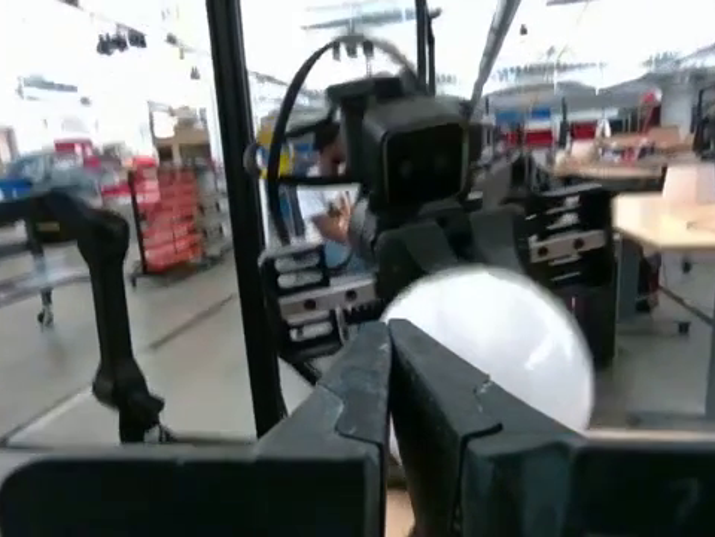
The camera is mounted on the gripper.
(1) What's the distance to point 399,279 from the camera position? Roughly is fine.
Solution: about 0.2m
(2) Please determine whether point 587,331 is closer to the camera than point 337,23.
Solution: yep
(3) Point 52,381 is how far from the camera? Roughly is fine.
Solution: about 2.6m
